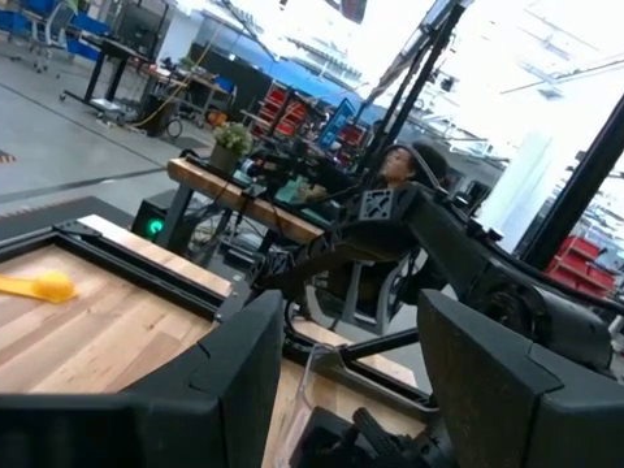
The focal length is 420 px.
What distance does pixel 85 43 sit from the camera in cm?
533.6

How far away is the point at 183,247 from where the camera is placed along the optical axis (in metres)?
2.255

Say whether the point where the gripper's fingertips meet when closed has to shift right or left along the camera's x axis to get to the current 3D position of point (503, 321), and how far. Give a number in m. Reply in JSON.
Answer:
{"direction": "right", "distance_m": 0.103}

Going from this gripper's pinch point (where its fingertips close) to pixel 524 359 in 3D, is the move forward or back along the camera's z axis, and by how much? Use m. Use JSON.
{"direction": "back", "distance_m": 0.040}

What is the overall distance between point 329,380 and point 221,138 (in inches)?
56.10

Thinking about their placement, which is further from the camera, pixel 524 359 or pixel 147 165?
pixel 147 165

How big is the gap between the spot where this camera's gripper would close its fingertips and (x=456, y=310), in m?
0.027

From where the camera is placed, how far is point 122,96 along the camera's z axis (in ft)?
18.331

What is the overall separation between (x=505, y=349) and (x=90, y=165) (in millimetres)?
4437

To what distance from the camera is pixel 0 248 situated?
603mm

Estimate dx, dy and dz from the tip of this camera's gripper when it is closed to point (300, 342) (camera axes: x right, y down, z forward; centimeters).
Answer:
(-3.1, 17.8, 65.8)

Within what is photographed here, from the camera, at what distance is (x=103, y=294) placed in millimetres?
659

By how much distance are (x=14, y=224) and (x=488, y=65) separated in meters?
4.888

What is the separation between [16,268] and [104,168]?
3826 millimetres

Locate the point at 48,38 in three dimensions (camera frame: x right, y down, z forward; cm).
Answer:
(-328.5, -244.3, 526.6)

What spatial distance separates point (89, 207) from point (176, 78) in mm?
2772

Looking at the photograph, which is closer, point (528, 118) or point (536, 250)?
point (536, 250)

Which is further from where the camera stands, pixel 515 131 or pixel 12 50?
pixel 12 50

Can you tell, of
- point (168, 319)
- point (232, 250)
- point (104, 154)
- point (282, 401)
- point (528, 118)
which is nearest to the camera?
point (282, 401)

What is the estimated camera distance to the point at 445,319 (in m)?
0.088

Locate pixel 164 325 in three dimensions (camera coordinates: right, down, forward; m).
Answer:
(-0.231, 0.144, 0.660)

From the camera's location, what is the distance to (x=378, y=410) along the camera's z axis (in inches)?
28.38

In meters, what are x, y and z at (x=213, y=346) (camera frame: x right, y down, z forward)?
(-0.017, 0.020, 0.073)

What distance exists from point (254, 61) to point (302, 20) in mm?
764

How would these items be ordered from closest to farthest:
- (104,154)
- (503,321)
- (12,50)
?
(503,321)
(104,154)
(12,50)

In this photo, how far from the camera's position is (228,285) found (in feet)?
2.870

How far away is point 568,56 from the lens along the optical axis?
4.555 m
